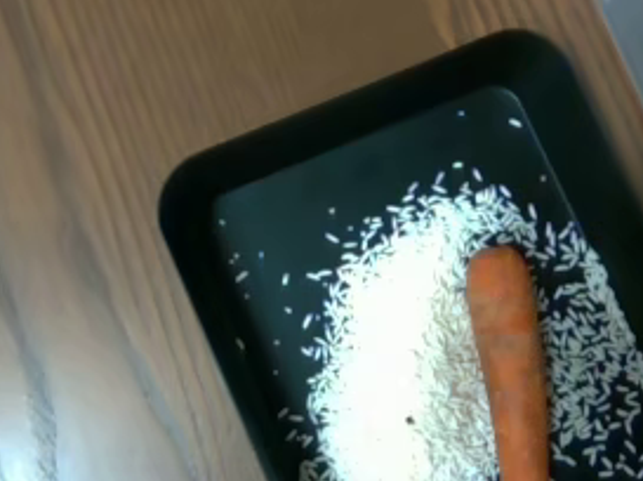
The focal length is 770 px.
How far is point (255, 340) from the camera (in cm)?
34.3
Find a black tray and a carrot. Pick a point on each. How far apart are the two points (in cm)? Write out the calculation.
Black tray: pixel (309, 173), depth ~ 35.4 cm
Carrot: pixel (502, 295), depth ~ 32.5 cm
Offset across the image ~ 9.9 cm
Depth offset = 35.4 - 32.5 = 2.9 cm
Straight-line distance = sqrt(offset across the image**2 + depth offset**2) = sqrt(9.9**2 + 2.9**2) = 10.3 cm
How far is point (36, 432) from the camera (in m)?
0.34
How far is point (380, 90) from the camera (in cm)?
35.0
